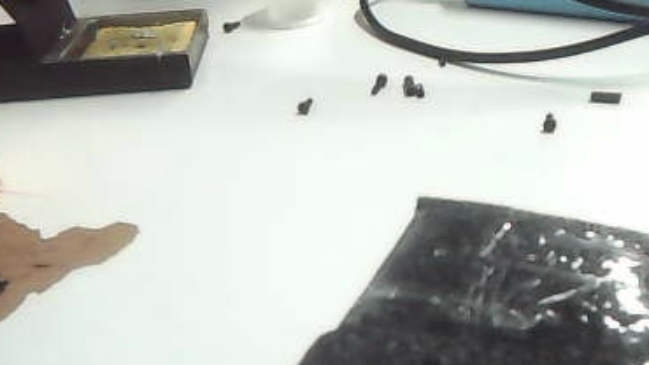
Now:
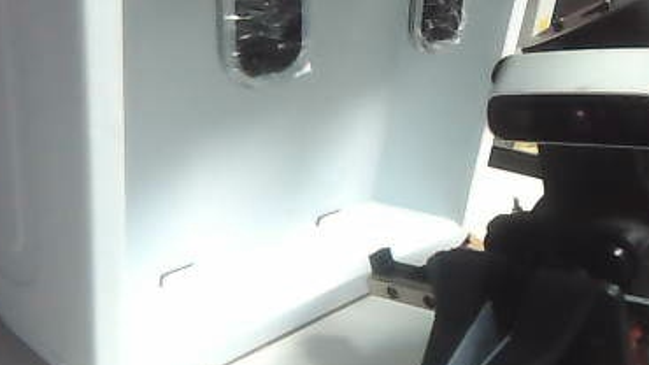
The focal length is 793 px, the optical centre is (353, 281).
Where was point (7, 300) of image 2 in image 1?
out of view
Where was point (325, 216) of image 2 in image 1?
out of view
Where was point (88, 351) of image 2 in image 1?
out of view
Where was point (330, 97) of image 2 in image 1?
out of view
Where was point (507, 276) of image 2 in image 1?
out of view
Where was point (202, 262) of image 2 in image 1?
out of view
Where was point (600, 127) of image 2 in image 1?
out of view
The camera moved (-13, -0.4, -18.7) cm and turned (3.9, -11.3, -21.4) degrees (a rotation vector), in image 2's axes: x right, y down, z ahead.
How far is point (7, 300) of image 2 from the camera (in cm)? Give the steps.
Match in image 1: out of view, so can't triangulate
Depth by eye ~ 33.6 cm
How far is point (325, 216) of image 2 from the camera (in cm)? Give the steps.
Match in image 1: out of view, so can't triangulate
Depth by eye ~ 43.1 cm
